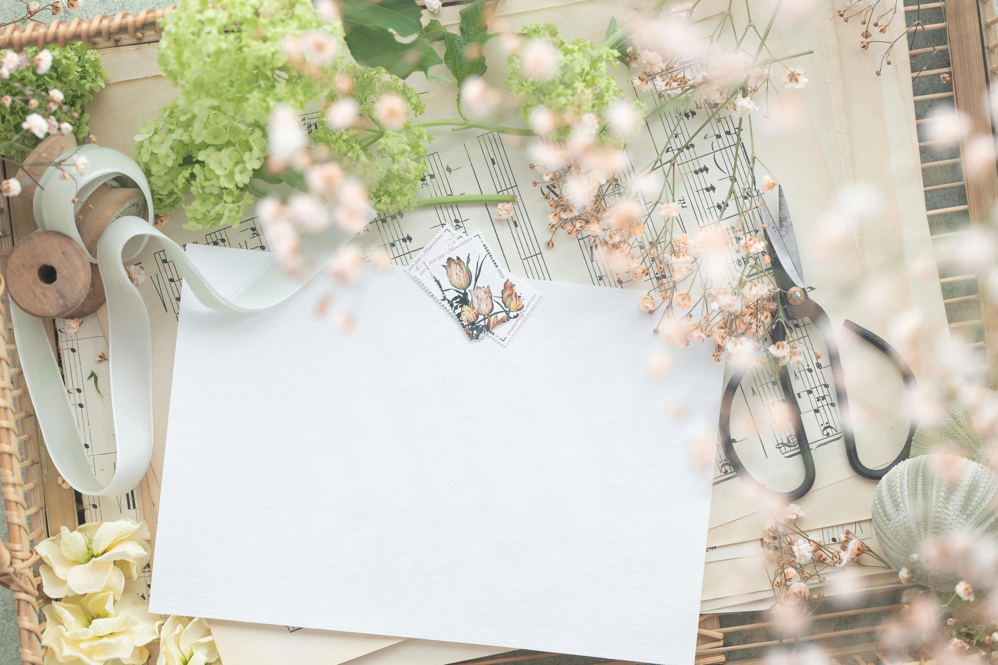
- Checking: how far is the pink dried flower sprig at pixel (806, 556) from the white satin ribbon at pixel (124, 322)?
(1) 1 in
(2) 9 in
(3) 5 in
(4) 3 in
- (2)
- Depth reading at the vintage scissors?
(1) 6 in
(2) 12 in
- (2)
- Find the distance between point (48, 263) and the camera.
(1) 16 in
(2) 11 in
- (2)
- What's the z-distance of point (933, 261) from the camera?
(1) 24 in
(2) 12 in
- (2)
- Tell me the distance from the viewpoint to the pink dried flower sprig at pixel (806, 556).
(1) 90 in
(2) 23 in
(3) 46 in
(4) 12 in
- (4)
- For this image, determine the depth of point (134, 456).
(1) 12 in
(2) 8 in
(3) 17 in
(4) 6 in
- (1)
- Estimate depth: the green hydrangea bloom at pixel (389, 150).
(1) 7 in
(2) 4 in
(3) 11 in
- (3)
